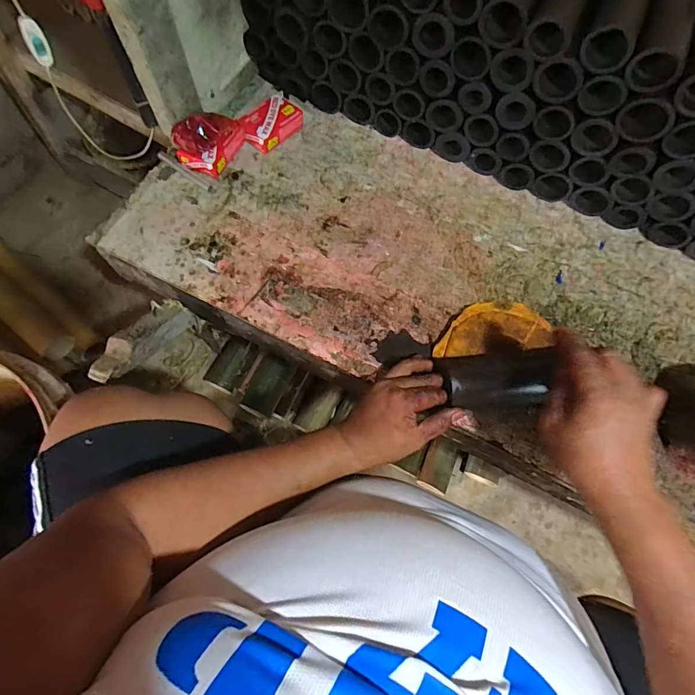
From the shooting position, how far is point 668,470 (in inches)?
19.61

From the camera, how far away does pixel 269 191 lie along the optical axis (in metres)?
0.609

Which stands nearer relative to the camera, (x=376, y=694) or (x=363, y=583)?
(x=376, y=694)

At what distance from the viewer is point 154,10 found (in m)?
0.447

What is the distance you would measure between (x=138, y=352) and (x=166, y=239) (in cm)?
15.9

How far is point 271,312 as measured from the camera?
537 millimetres

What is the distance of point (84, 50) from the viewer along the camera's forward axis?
36.30 inches

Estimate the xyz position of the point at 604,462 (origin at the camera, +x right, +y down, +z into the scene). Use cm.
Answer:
(20.0, 8.8, 33.7)

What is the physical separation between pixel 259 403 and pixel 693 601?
0.744 meters

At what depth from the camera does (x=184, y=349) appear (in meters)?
1.064

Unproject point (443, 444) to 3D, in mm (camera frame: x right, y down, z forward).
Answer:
(213, 213, 957)

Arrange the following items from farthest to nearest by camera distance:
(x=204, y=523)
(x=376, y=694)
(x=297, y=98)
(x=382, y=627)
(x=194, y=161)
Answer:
(x=297, y=98) > (x=194, y=161) > (x=204, y=523) > (x=382, y=627) > (x=376, y=694)

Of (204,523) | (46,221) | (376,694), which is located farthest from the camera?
(46,221)

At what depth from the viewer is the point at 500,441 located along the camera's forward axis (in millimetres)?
500

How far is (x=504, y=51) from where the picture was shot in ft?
1.573

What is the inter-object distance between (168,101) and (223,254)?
0.221 m

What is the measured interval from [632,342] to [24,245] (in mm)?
1399

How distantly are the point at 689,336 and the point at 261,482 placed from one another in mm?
575

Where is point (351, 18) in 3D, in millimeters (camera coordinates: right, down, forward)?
(5, -439, 519)

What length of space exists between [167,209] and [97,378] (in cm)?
25.6

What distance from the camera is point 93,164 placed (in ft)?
3.890

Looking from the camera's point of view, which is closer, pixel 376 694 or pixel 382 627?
pixel 376 694
